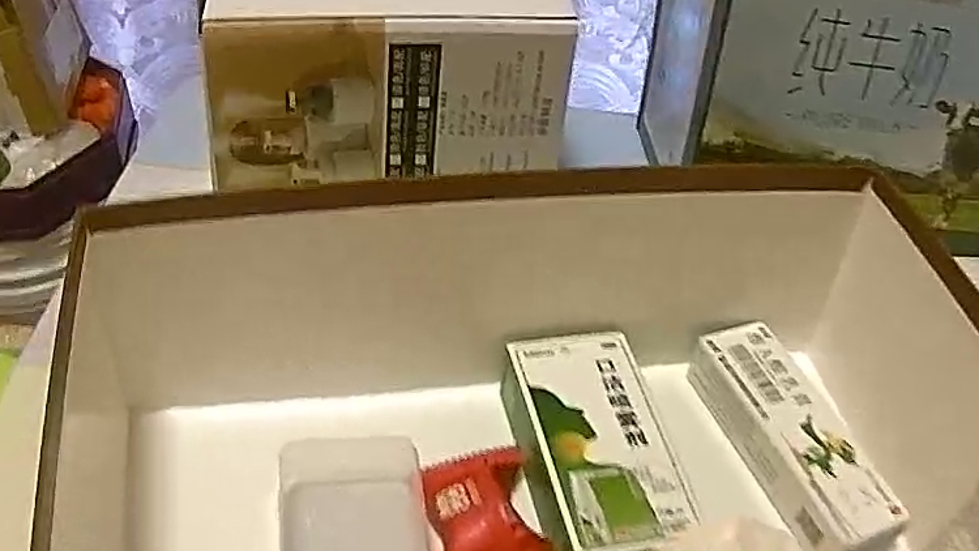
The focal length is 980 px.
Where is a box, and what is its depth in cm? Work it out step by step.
Location: (355, 47)
Edge pixels: (203, 58), (574, 37)
Size in the image = sqrt((574 - 203)**2 + (58 - 37)**2) = 372 px
Physical size ~ 17.8 cm
Distance = focal length * physical size / size in the image = 980 * 17.8 / 372 = 46.9 cm
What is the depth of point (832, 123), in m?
0.475
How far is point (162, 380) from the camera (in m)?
0.420
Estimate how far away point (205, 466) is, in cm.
41.6
